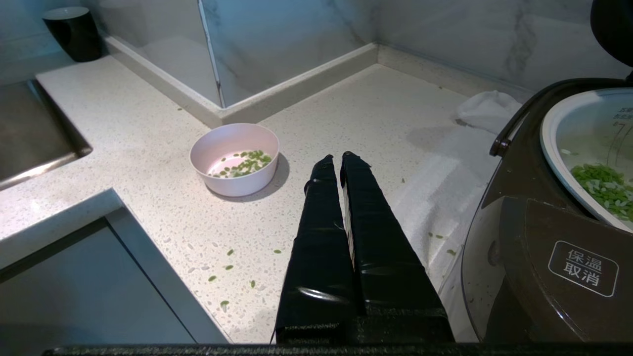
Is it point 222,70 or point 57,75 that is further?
point 57,75

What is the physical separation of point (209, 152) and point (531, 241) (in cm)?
40.6

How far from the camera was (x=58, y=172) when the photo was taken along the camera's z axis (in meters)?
0.456

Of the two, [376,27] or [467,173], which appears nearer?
[467,173]

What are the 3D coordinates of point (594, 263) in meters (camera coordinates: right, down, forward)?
(0.113, 0.034, 0.127)

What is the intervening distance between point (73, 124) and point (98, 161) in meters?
0.135

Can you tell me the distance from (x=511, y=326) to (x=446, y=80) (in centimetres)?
58.5

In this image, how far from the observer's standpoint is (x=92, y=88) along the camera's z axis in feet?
2.081

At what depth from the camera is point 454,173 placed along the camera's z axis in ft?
1.445

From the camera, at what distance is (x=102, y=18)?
692 millimetres

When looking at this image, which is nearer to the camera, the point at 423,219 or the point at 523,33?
the point at 423,219

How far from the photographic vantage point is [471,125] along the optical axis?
521 millimetres

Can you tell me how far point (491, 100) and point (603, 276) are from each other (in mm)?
469

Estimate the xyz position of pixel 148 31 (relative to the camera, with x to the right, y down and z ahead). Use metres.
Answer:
(-0.291, -0.260, 0.552)

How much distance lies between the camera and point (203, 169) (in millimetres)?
442

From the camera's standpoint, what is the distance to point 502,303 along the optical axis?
0.141 m

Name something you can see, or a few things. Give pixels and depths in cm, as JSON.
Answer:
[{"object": "dark rice cooker", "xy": [533, 237], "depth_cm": 13.9}, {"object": "pale pink bowl", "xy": [235, 158], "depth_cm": 47.2}]

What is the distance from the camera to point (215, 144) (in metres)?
0.458
